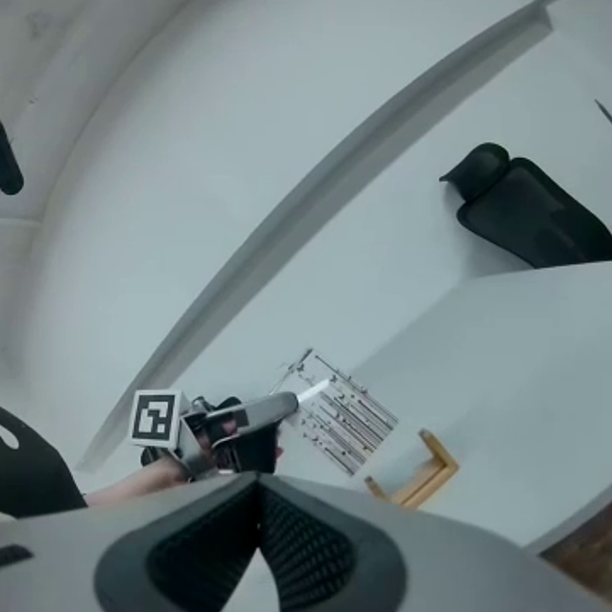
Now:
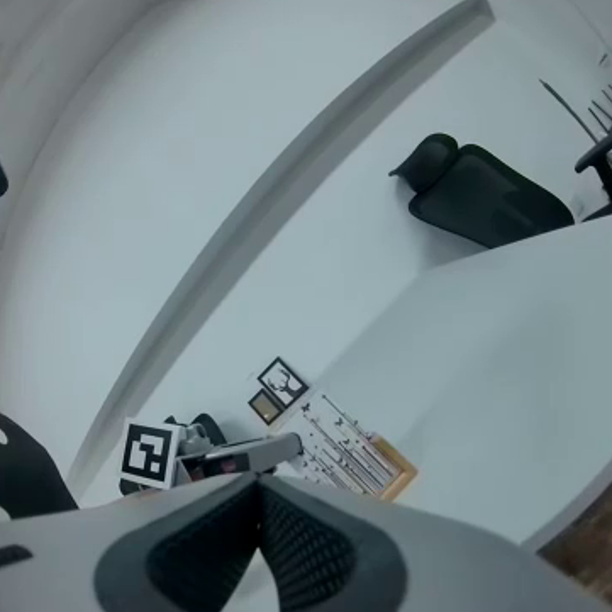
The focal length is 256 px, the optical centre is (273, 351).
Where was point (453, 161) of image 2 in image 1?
[503, 173]
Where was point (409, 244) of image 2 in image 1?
[453, 251]
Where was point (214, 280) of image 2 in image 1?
[256, 268]
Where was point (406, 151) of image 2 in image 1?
[457, 157]
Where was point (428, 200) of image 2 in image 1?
[475, 210]
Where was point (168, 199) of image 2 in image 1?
[217, 185]
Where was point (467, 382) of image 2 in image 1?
[502, 395]
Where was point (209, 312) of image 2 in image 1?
[248, 299]
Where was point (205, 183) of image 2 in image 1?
[256, 173]
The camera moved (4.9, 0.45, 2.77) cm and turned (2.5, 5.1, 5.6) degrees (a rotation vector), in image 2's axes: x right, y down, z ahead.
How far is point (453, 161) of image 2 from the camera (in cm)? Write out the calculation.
In image 1: (503, 173)
Lens distortion: too large to triangulate
Depth ≈ 69.8 cm
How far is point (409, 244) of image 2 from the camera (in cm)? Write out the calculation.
In image 1: (453, 251)
Lens distortion: too large to triangulate
Depth ≈ 90.1 cm
